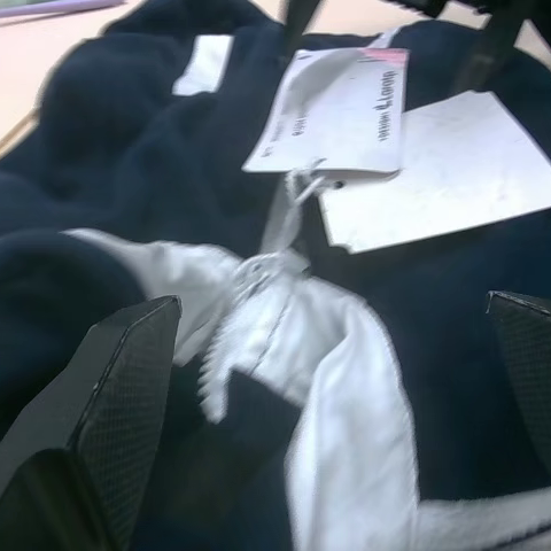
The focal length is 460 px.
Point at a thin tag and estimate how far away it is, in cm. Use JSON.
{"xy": [338, 103], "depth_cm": 21.0}
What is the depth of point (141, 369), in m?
0.077
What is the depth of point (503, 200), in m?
0.163
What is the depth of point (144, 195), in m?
0.184
